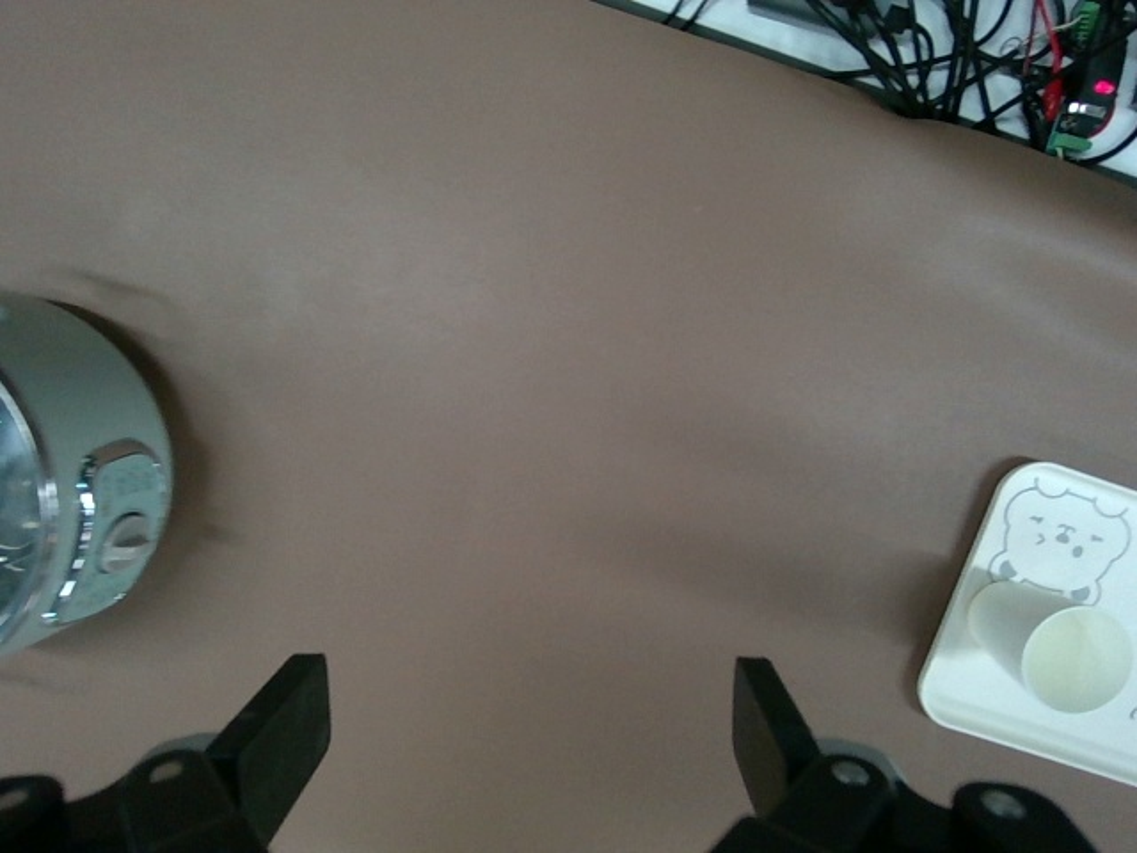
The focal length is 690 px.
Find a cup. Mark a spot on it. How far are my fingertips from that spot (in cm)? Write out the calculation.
Where the fingertips would meet: pixel (530, 694), depth ≈ 16.4 cm
Cup: pixel (1068, 649), depth ≈ 45.0 cm
Forward = object depth - fingertip depth = 45.0 - 16.4 = 28.6 cm
Right of the fingertips ≈ 33.6 cm
Down from the fingertips ≈ 8.0 cm
Distance = √(forward² + right² + down²) = √(28.6² + 33.6² + 8.0²) = 44.8 cm
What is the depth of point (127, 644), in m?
0.53
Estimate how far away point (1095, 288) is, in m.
0.51
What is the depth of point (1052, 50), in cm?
49.0
